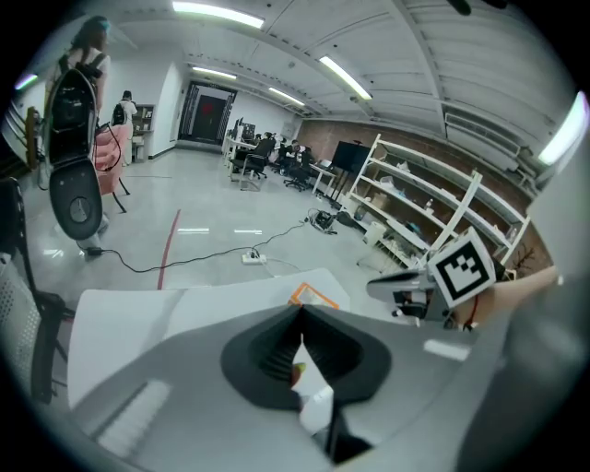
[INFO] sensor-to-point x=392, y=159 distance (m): 2.6
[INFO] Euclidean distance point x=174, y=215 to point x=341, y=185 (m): 3.7
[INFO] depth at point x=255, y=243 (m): 1.3
